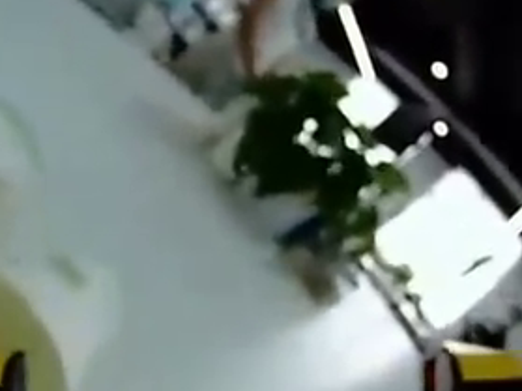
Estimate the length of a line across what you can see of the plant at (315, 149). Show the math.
Physical span ≈ 29.1 cm
Edge pixels: (253, 106), (383, 195)
Span in pixels = sqrt((383 - 253)^2 + (195 - 106)^2) = 158 px
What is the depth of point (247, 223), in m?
0.715
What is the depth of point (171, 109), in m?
0.858
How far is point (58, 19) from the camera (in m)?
0.626
